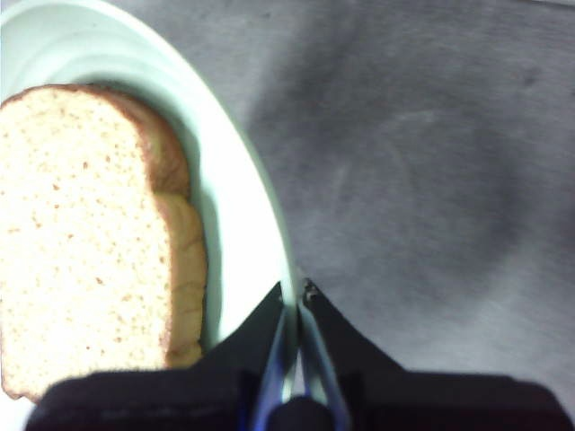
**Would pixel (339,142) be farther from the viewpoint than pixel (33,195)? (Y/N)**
Y

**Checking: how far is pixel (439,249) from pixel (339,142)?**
93 millimetres

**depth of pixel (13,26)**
160 millimetres

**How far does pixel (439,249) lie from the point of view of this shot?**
235 millimetres

